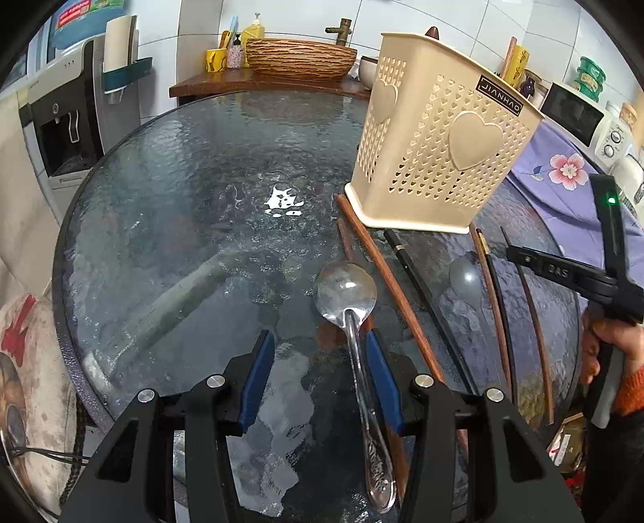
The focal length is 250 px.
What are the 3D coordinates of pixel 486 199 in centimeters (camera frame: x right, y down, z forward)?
(15.8, -6.9, 19.2)

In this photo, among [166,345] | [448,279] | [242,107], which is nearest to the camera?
[166,345]

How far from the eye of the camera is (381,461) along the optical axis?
3.69 inches

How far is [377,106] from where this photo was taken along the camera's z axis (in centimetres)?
15.0

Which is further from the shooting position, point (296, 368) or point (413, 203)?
point (413, 203)

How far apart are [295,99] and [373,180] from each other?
0.406 metres

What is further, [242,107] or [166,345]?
[242,107]

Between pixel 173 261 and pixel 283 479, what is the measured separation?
5.91 inches

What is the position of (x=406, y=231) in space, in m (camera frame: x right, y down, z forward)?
(0.075, -0.034, 0.209)

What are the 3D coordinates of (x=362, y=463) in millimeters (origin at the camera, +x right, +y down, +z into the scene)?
(21, 99, 96)

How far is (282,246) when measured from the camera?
0.569ft

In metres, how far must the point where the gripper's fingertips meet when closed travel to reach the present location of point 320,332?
0.010

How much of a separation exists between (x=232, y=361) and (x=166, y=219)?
146 mm

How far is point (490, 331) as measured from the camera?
159mm

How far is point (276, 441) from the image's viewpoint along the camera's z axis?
0.098 m

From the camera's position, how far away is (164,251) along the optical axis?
152 millimetres

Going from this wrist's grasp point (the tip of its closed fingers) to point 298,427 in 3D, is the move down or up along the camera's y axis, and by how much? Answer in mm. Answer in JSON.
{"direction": "down", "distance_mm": 43}

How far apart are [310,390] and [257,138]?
29.6cm

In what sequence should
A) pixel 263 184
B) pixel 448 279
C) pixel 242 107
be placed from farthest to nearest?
1. pixel 242 107
2. pixel 263 184
3. pixel 448 279

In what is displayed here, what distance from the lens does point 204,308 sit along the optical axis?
13.4 cm

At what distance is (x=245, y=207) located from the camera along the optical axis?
19.3 cm

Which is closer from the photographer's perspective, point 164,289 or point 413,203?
point 164,289

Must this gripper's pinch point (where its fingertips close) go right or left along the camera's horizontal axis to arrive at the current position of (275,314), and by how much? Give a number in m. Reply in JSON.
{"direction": "left", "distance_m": 0.027}

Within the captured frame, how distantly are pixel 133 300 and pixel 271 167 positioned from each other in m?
0.183

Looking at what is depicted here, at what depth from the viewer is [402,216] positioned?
0.201 meters

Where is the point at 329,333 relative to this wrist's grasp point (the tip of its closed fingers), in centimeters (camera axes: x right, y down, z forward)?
(0.5, 0.2, 1.0)

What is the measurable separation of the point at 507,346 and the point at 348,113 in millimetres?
472
